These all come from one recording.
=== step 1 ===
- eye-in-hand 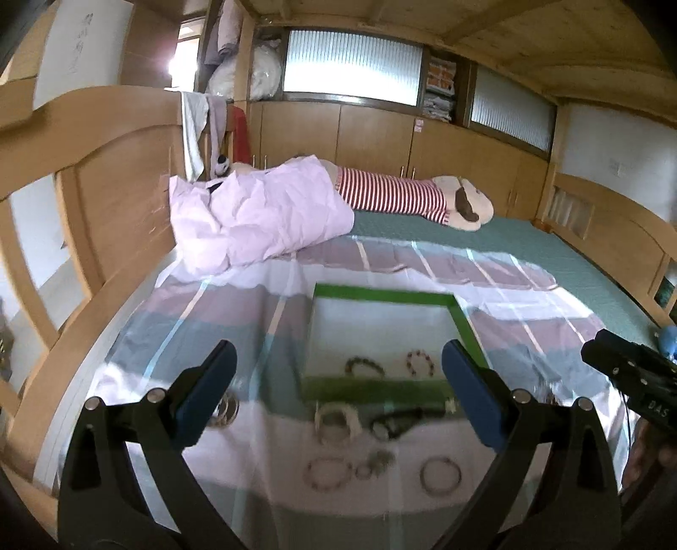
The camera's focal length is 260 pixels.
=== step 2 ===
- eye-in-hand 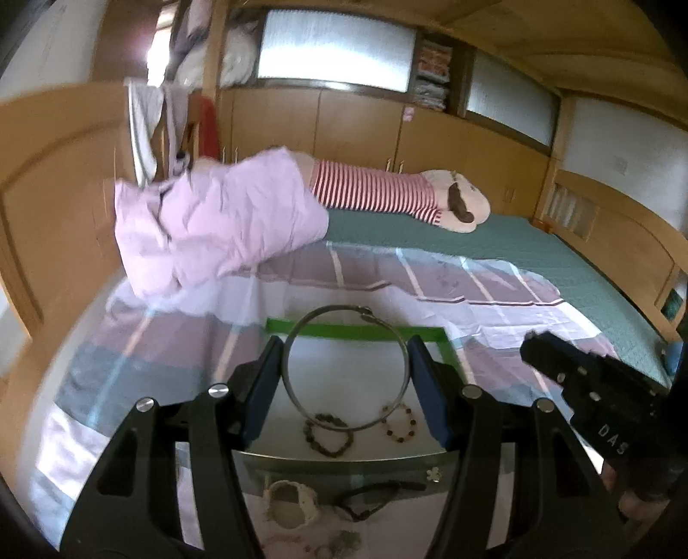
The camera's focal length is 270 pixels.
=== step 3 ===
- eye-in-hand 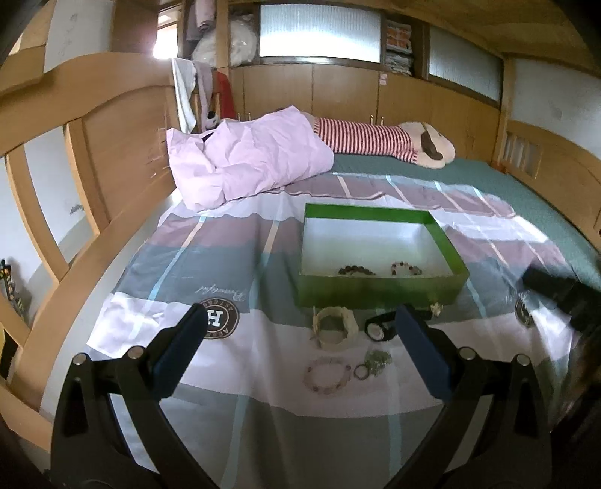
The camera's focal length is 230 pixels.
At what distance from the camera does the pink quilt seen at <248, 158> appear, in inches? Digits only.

24.9

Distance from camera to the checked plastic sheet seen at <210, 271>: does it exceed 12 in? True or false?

true

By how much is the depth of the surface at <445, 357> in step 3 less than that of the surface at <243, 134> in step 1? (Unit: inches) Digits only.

38.5

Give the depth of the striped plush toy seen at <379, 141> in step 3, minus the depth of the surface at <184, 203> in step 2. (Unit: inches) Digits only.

20.4

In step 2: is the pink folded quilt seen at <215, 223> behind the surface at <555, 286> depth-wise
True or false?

false

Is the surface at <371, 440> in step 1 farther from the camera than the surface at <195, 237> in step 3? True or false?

false

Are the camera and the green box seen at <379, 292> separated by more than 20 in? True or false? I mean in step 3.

false

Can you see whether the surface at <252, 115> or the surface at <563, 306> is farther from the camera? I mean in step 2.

surface at <252, 115>

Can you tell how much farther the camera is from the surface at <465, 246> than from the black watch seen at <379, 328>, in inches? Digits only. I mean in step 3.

5.9

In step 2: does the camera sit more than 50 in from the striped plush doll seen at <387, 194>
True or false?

false

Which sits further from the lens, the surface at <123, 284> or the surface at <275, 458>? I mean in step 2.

surface at <123, 284>

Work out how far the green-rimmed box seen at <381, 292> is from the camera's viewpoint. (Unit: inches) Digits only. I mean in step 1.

19.0

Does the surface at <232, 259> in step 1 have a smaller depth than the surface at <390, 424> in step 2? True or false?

false

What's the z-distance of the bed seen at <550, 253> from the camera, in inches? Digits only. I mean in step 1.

38.2

